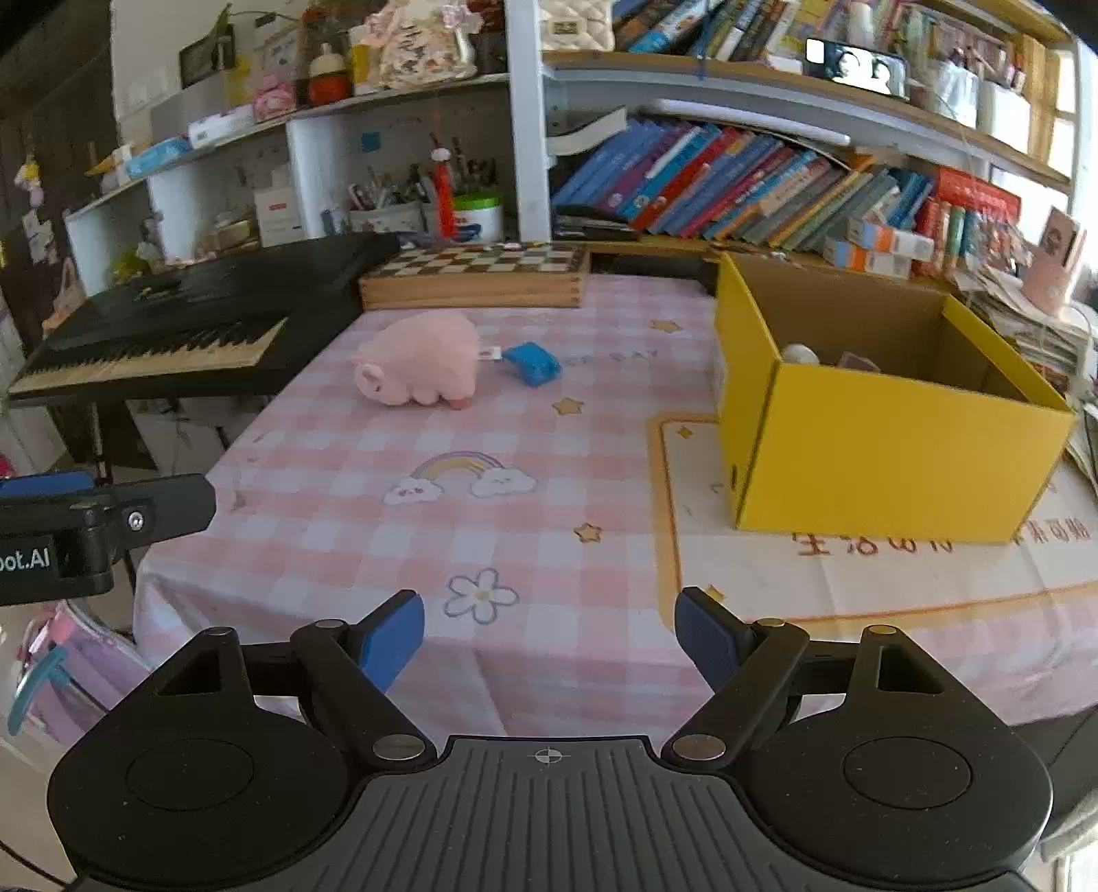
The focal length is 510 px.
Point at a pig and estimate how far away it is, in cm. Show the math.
Location: (419, 368)
Edges: (418, 404), (420, 314)
Span in the image = √((420 − 418)² + (404 − 314)²) = 90 px
Real span ≈ 7.3 cm
Distance = focal length × real span ÷ span in the image = 510 × 7.3 ÷ 90 = 41.4 cm
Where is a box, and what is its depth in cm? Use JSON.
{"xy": [886, 447], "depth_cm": 23.7}
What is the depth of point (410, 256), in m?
0.642
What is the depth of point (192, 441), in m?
1.051
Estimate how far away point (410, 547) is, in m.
0.295
